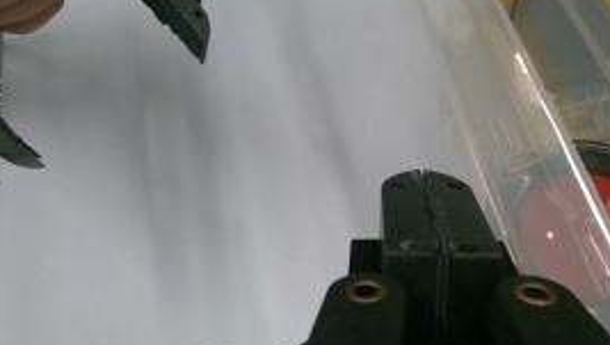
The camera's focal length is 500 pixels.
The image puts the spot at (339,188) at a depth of 29.4cm.
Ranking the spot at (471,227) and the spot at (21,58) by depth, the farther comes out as the spot at (21,58).
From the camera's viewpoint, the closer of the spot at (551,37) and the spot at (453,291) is the spot at (453,291).
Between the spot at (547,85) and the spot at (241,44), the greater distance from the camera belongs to the spot at (241,44).
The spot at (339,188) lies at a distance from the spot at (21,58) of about 23.7cm.
